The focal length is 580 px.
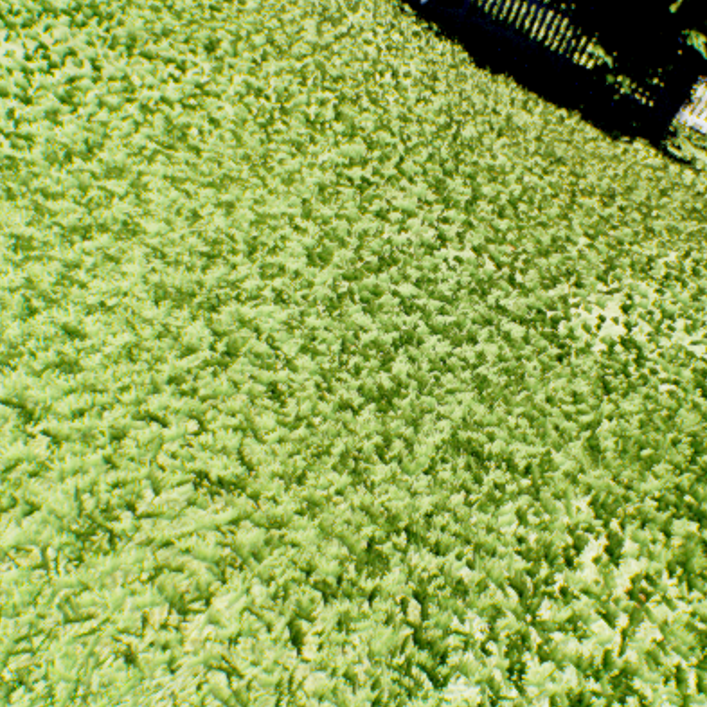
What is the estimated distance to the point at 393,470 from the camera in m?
2.83

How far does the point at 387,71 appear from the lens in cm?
793

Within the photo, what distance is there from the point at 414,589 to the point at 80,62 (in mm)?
5186

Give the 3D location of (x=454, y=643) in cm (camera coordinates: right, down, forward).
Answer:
(42, 116, 236)

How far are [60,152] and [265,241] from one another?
58.4 inches

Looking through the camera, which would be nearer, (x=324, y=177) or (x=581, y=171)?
(x=324, y=177)

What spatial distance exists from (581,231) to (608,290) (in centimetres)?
107

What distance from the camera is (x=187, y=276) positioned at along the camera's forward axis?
3522 millimetres

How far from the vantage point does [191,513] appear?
243 centimetres

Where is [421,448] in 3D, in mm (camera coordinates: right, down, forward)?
(375, 493, 3026)

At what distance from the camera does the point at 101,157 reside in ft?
13.7

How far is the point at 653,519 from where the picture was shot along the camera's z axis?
3036 mm

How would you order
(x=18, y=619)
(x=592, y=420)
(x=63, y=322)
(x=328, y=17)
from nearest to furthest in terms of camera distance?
(x=18, y=619) → (x=63, y=322) → (x=592, y=420) → (x=328, y=17)

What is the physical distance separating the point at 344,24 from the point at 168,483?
8913mm

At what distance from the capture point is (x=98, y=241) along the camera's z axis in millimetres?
3527

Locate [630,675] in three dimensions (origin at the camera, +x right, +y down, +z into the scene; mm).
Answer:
(1175, 1354, 2352)

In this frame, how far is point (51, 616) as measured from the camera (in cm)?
214

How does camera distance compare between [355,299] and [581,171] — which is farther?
[581,171]

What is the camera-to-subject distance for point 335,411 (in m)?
3.08

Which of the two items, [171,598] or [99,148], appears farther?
[99,148]

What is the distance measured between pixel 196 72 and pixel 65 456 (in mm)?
4695

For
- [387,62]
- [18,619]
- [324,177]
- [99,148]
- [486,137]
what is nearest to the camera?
[18,619]

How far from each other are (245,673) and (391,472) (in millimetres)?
1115
